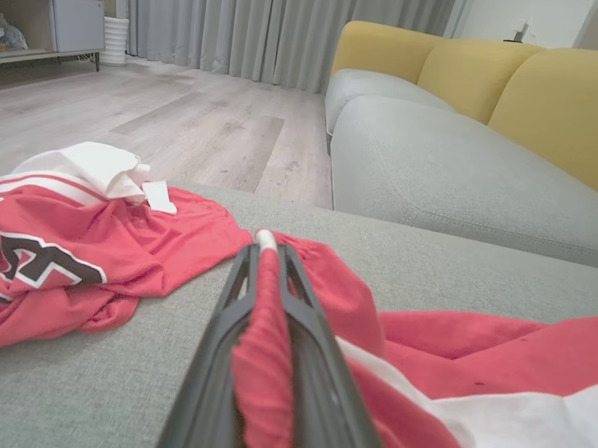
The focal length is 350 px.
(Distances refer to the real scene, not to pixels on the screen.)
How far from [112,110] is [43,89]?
0.501 meters

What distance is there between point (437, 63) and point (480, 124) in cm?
119.2

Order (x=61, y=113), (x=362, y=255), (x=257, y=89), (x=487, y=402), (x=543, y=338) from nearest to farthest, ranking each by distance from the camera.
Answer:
(x=487, y=402)
(x=543, y=338)
(x=362, y=255)
(x=61, y=113)
(x=257, y=89)

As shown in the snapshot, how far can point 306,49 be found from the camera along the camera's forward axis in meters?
3.366

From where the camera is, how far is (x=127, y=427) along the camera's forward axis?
5.98 inches

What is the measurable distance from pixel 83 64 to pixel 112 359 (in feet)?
10.711

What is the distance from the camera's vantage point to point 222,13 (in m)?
3.225

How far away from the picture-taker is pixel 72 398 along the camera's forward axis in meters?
0.158

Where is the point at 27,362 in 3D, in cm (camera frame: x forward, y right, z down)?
(16.9, -14.6, 7.5)

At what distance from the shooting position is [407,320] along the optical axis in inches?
7.96

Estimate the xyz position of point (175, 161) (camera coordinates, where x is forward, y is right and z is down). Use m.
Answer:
(1.343, -0.491, -0.249)

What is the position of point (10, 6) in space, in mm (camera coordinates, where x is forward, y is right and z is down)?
(1867, -1715, -1309)

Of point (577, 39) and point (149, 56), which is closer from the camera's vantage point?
point (577, 39)

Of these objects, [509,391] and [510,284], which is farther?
[510,284]

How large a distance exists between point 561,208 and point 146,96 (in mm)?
2202

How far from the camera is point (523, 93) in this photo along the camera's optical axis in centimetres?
134.7

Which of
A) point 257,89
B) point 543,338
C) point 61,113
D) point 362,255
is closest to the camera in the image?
point 543,338

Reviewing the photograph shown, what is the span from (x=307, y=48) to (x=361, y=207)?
10.235ft

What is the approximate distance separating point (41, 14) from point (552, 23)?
9.093ft

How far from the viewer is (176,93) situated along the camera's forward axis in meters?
2.351

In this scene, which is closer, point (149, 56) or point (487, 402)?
point (487, 402)

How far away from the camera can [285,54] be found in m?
3.382

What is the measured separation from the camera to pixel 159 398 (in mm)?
166
